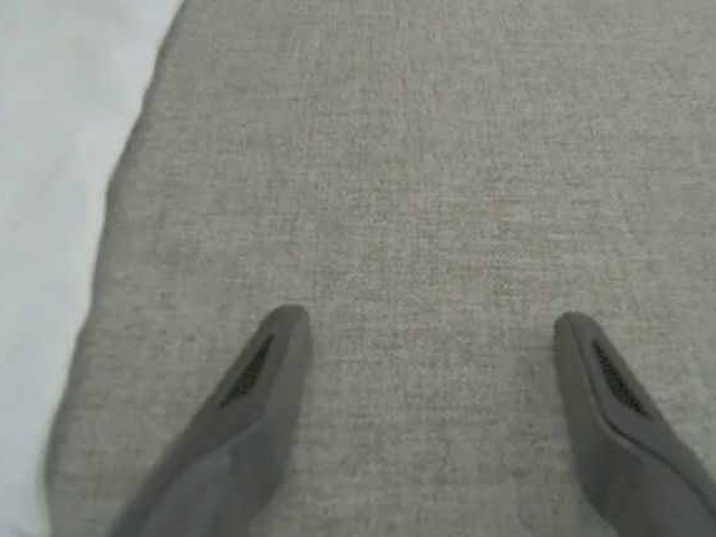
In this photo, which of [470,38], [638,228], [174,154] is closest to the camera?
[638,228]

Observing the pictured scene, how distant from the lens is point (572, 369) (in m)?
0.091

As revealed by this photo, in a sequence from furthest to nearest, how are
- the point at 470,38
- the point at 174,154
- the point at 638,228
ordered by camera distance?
the point at 470,38 → the point at 174,154 → the point at 638,228

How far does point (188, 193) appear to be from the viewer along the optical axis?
13.0 centimetres

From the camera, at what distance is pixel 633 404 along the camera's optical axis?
83 millimetres

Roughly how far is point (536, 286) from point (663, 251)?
28mm

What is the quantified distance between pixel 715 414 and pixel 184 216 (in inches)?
4.00

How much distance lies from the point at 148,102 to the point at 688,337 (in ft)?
0.419

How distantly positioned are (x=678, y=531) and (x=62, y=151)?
5.20 inches

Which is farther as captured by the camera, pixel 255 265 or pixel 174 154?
pixel 174 154

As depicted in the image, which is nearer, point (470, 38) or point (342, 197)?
point (342, 197)

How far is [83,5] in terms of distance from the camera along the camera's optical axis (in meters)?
0.177

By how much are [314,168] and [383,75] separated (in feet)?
0.126

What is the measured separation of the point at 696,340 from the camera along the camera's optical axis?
10.2 cm

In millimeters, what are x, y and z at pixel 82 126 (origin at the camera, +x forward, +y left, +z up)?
(141, 61, 31)

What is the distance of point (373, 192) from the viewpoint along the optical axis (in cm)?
12.7

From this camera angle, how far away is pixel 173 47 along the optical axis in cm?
16.7

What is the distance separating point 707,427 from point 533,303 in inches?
1.32

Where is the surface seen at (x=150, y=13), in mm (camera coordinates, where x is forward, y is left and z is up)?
(173, 56, 70)

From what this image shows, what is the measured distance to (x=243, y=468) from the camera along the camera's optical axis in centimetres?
7.8

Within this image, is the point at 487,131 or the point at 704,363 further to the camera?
the point at 487,131

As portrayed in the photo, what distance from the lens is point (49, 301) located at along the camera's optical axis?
11.1 cm

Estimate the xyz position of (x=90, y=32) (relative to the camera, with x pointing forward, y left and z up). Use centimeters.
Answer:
(16.8, 7.0, 6.2)
